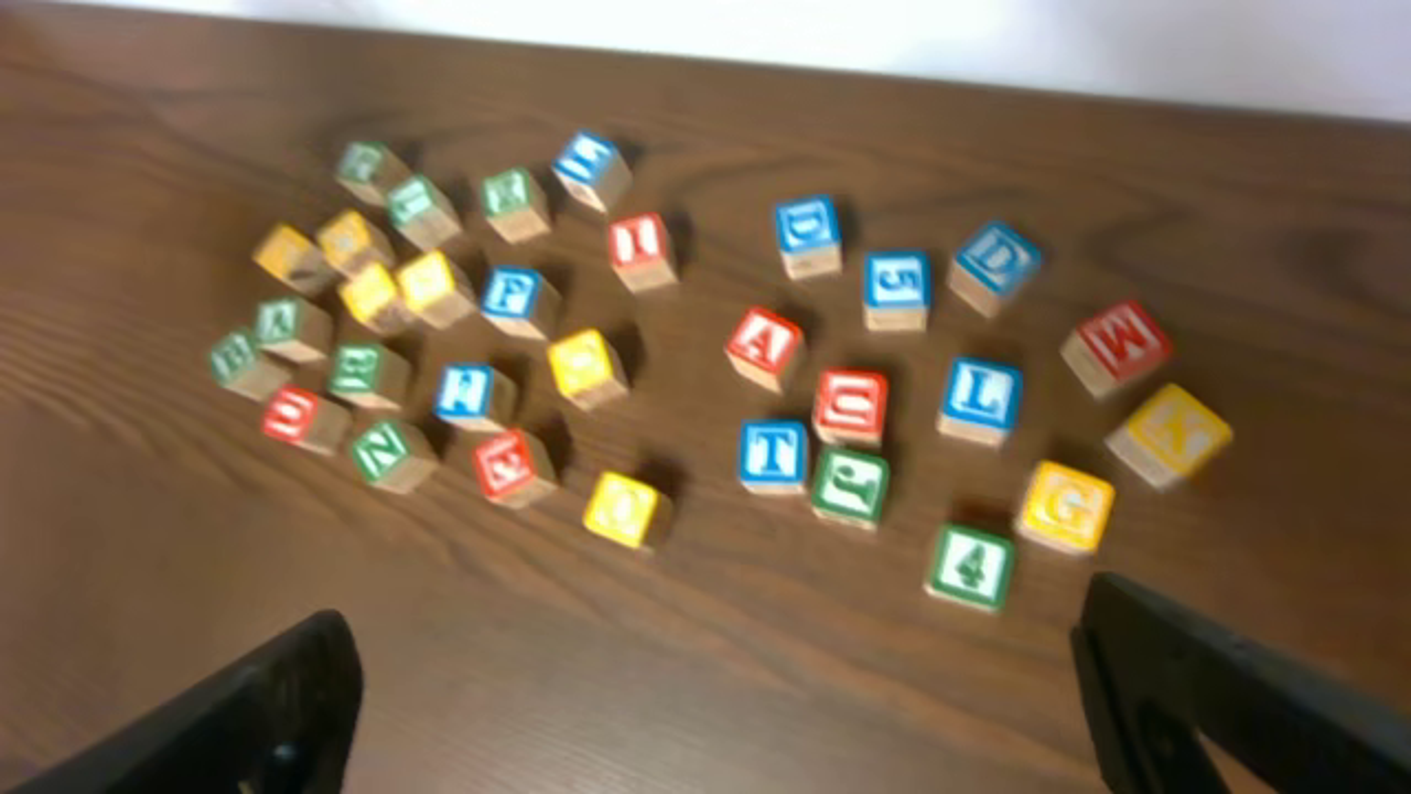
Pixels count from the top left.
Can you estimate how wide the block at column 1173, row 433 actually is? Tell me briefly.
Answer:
The true width of the block at column 1173, row 433 is 0.038 m.
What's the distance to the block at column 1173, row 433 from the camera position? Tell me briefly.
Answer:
The block at column 1173, row 433 appears at a camera distance of 0.306 m.
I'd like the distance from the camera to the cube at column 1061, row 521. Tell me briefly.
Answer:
The distance from the camera to the cube at column 1061, row 521 is 0.307 m.
